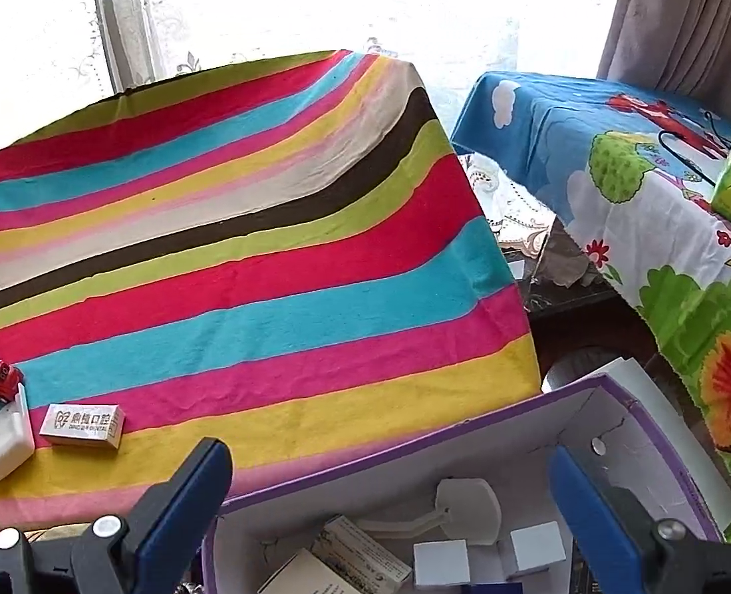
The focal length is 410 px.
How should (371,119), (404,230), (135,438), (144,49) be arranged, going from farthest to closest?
(144,49), (371,119), (404,230), (135,438)

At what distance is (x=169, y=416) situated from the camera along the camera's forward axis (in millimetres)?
273

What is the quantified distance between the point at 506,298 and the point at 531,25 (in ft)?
2.06

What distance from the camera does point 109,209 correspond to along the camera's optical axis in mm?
507

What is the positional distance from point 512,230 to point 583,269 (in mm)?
235

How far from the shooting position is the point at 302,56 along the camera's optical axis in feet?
1.99

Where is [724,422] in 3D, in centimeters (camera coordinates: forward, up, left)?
(25.5, -10.9, -32.9)

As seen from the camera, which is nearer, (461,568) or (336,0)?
(461,568)

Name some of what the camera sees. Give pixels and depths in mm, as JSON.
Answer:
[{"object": "purple box", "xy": [390, 481], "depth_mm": 266}]

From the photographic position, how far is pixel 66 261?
433mm

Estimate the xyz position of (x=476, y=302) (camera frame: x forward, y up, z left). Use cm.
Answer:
(32.2, -0.4, -8.9)

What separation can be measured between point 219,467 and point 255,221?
0.38 metres

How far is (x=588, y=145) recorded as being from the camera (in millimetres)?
387

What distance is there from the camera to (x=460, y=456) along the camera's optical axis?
0.28 m

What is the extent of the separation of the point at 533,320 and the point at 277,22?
3.087 ft

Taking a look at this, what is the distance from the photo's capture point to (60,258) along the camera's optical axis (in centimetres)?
43.9

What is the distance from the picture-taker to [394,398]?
27.9 cm

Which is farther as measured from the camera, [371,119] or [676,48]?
[676,48]
